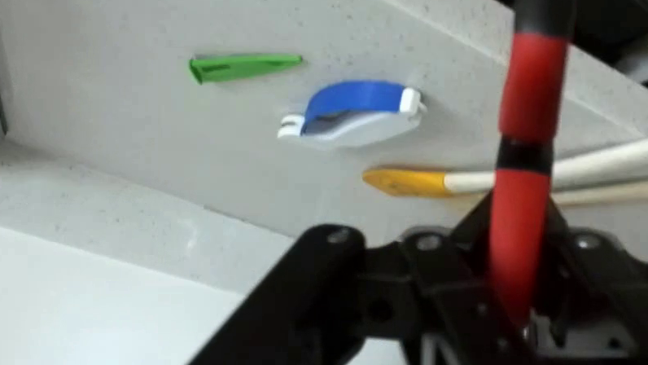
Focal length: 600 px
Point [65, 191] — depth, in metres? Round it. 0.86
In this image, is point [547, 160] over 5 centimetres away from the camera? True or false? true
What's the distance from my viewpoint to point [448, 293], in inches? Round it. 4
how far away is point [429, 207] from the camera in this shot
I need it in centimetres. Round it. 64
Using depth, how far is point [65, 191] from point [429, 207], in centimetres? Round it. 51
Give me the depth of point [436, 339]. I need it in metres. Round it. 0.11
